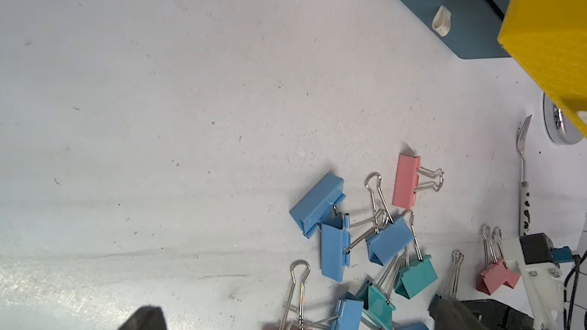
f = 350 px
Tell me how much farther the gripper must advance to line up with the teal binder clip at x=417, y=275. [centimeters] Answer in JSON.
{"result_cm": 20.8}
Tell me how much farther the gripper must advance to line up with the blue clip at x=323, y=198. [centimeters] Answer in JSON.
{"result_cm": 17.9}
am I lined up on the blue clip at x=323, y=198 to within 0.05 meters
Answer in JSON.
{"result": false}
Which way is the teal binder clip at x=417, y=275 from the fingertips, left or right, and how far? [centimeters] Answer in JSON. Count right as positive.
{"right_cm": 13.8}
